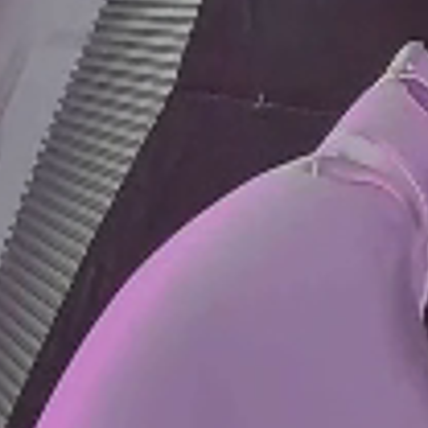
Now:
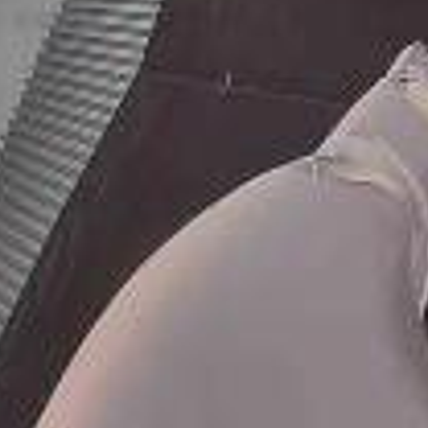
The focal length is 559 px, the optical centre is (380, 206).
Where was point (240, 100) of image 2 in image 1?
[276, 119]
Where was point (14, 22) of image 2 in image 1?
[47, 41]
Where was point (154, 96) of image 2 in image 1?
[189, 115]
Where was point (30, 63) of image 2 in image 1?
[64, 82]
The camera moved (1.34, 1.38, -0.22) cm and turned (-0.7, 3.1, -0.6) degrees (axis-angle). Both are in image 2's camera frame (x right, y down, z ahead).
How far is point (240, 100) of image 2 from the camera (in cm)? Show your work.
Same point in image 1: (276, 119)
Lens distortion: too large to triangulate
Depth ≈ 103.1 cm
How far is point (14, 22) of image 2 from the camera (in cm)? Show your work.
Same point in image 1: (47, 41)
Lens distortion: too large to triangulate
Depth ≈ 148.3 cm
